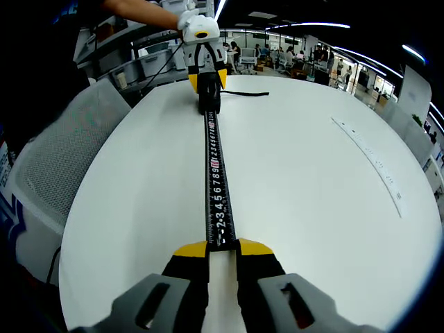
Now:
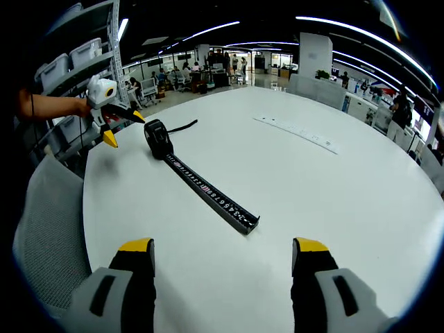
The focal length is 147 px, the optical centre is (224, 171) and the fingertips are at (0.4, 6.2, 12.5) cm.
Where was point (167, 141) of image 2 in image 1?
[216, 97]
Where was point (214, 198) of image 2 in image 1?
[213, 180]
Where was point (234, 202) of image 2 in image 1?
[229, 199]
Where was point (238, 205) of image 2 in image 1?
[229, 207]
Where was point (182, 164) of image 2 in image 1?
[216, 126]
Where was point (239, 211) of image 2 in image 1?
[224, 214]
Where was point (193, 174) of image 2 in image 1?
[217, 142]
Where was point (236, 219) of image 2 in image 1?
[213, 220]
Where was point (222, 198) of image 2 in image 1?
[221, 186]
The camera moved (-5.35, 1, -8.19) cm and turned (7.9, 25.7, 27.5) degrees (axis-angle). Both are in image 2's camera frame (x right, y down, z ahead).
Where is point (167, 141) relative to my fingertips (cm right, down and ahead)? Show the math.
Match in image 1: (216, 97)
Lens distortion: small
With the camera's turn undone = (216, 97) rotated by (-7.9, -25.7, -27.5) degrees = (113, 139)
Parallax in x = 113 - 167 = -54 px
Pixels from centre = 113 - 224 = -111 px
Depth = (focal length * move right - pixels from centre * move ahead) / parallax = (147 * (-5.35) - (-111) * (-8.19)) / (-54) = (-786.45 - 909.09) / (-54) = -1695.54 / (-54) = 31.4 cm
Right of the camera ~ -13.0 cm
Down from the camera ~ -6.9 cm
From the fingertips = (right, down, depth) - fingertips = (-13.0, -6.9, 31.4) - (0.4, 6.2, 12.5) = (-13.4, -13.1, 18.9) cm
Would closing now pinch that exact spot? no
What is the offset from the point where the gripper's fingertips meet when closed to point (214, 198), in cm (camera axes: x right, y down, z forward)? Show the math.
Match in image 1: (213, 180)
Lens distortion: small
With the camera's turn undone = (213, 180) rotated by (-7.9, -25.7, -27.5) degrees = (153, 225)
Parallax in x = 153 - 214 = -61 px
Pixels from centre = 153 - 224 = -71 px
Depth = (focal length * move right - pixels from centre * move ahead) / parallax = (147 * (-5.35) - (-71) * (-8.19)) / (-61) = (-786.45 - 581.49) / (-61) = -1367.94 / (-61) = 22.4 cm
Right of the camera ~ -1.5 cm
Down from the camera ~ 4.3 cm
From the fingertips = (right, down, depth) - fingertips = (-1.5, 4.3, 22.4) - (0.4, 6.2, 12.5) = (-1.9, -1.9, 9.9) cm
Would closing now pinch that exact spot? no
